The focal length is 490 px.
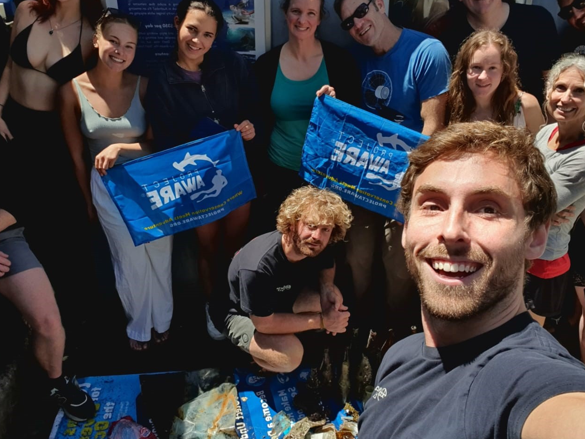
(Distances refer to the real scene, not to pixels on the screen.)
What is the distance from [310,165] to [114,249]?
5.33ft

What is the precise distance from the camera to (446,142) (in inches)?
63.6

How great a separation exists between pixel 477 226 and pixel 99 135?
289cm

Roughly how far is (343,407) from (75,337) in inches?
89.6

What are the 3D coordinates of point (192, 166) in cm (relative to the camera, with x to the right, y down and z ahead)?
(-73, -39, 360)

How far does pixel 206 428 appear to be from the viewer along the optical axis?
10.2 feet

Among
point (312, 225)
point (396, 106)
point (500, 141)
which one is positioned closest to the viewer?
point (500, 141)

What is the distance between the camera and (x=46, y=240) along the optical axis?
13.3ft

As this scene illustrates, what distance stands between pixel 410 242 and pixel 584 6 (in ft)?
11.4

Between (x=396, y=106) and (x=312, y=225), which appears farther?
(x=396, y=106)

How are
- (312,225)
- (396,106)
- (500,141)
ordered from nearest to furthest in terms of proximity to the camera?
(500,141), (312,225), (396,106)

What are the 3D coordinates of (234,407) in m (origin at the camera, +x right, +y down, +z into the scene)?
(-0.38, 1.22, 3.25)

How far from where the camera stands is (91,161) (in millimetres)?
3867

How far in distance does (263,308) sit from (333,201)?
0.83 metres

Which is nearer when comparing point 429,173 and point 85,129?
point 429,173

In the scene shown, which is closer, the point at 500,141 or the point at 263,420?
the point at 500,141

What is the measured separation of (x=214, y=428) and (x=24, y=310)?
4.65 ft

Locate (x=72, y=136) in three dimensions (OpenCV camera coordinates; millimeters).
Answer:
(-1589, -600, 3565)

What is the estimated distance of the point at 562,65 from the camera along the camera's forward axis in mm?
2924

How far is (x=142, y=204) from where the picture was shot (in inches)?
141

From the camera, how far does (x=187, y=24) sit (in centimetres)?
334

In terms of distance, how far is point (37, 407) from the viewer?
137 inches

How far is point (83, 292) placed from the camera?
4.36 meters
